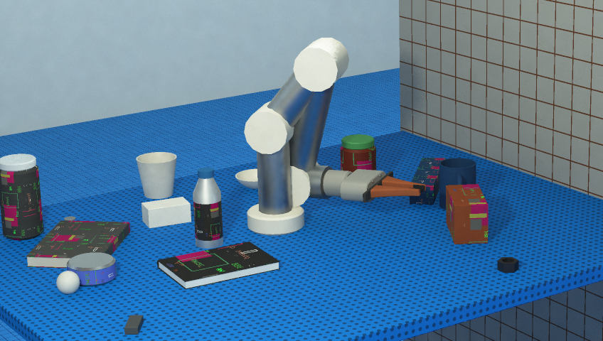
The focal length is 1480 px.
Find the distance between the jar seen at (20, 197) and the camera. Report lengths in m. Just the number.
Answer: 2.77
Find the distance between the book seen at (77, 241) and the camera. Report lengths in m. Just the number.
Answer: 2.72
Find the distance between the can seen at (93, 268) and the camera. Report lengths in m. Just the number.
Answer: 2.55
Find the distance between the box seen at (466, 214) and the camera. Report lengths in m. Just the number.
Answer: 2.69
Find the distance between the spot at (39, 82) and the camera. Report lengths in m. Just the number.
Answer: 6.04
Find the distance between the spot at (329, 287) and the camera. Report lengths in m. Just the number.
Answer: 2.52
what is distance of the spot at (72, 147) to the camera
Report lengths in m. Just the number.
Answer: 5.82
